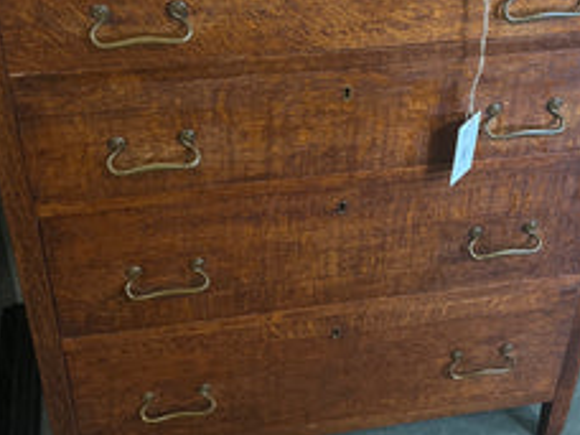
So how long's the white paper price tag? -> 0.3 feet
Give the 3D distance separating the bottom drawer at <316, 372> and the wide drawer at <316, 1>. -> 1.8 feet
Before I go further, how long is the bottom drawer at <316, 372>? -> 2.1 feet
What's the distance from my viewpoint to the white paper price tag? -> 4.8 feet
